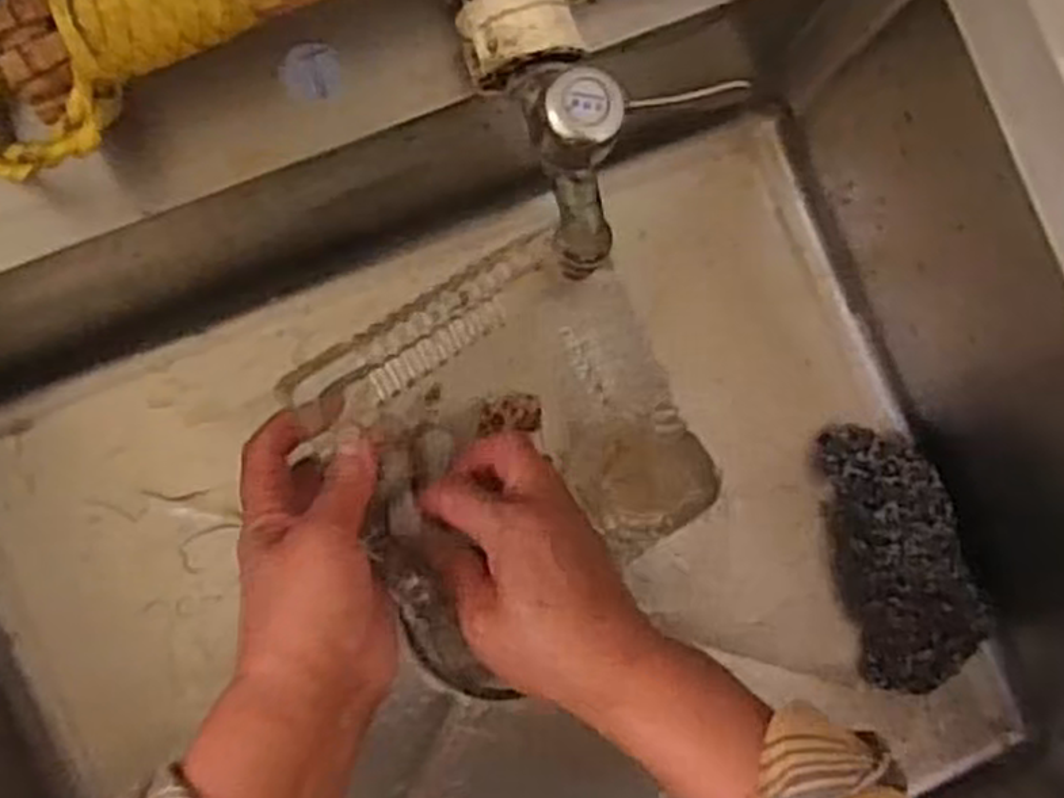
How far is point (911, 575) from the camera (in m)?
0.561
